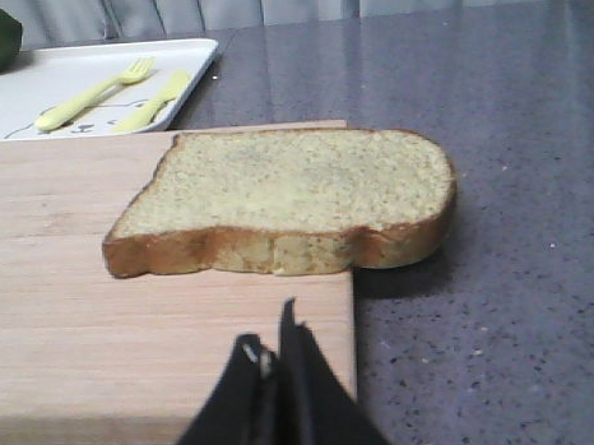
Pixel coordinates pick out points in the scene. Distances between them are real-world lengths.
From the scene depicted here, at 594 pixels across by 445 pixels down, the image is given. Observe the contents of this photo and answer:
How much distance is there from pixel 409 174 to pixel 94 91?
1.040 ft

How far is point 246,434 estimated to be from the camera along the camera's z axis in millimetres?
80

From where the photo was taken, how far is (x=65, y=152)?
0.38 metres

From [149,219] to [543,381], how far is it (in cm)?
15.8

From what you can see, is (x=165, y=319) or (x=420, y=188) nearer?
(x=165, y=319)

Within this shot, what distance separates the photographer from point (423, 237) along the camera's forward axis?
24.5cm

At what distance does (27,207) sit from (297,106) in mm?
223

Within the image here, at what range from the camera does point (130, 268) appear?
253 millimetres

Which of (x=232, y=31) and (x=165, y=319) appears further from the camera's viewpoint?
(x=232, y=31)

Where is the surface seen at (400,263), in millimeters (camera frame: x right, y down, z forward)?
(40, 16, 248)

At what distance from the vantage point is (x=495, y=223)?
0.986 feet

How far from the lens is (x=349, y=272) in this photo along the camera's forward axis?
247mm

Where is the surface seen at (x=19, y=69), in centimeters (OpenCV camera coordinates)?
(-28.0, -15.4, 62.0)

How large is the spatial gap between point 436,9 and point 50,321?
60.7 cm

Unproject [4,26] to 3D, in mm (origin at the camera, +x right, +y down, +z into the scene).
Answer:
(-285, -191, 597)

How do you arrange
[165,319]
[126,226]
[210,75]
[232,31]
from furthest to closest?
1. [232,31]
2. [210,75]
3. [126,226]
4. [165,319]

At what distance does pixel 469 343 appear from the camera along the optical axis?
230 mm

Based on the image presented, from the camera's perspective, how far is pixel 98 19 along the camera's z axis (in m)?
0.73

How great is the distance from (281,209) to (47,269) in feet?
0.34

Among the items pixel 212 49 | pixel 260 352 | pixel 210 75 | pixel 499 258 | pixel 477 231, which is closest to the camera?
pixel 260 352

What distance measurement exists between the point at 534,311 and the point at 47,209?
0.23 meters

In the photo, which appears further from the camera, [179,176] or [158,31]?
[158,31]

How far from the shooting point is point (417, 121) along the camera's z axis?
423 mm
